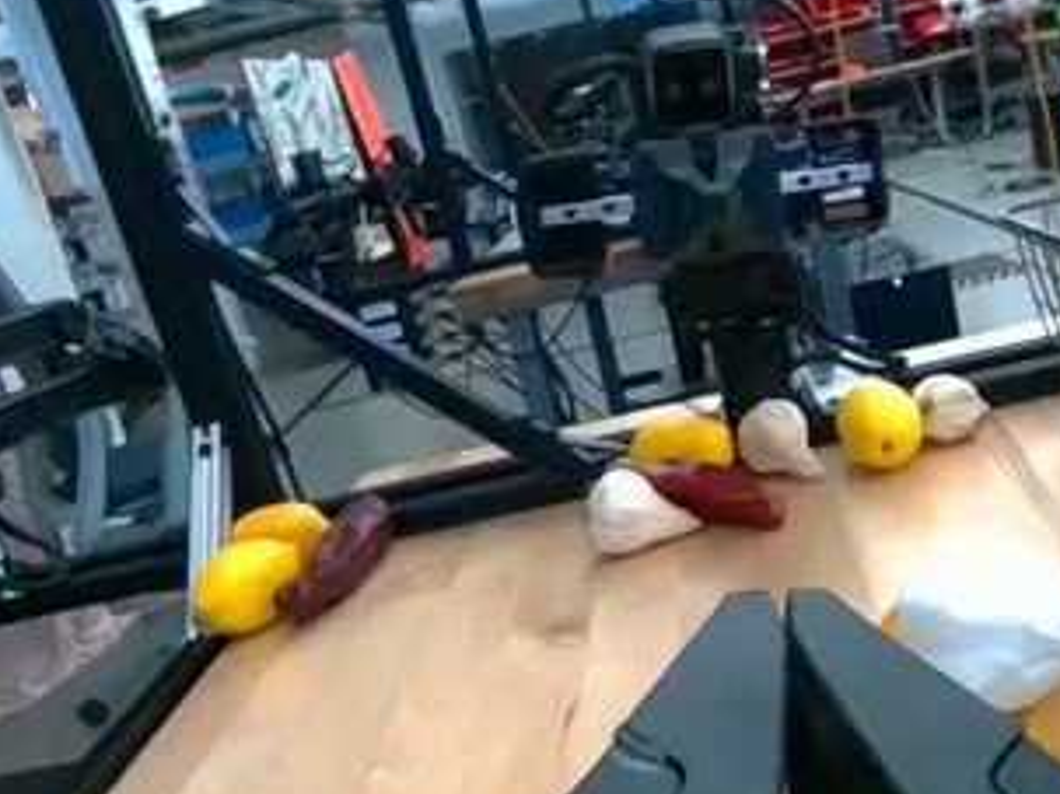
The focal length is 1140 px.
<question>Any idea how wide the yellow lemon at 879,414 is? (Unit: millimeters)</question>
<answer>The estimated width of the yellow lemon at 879,414 is 52 mm.</answer>
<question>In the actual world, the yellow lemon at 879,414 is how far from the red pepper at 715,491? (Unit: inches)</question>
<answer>Straight-line distance, the yellow lemon at 879,414 to the red pepper at 715,491: 4.3 in.</answer>
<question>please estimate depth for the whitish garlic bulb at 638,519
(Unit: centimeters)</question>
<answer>The depth of the whitish garlic bulb at 638,519 is 65.1 cm.</answer>
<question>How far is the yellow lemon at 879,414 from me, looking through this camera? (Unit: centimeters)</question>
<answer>The distance between the lens and the yellow lemon at 879,414 is 68.0 cm.</answer>
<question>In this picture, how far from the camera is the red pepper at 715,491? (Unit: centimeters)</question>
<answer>The distance from the camera to the red pepper at 715,491 is 66.6 cm.</answer>
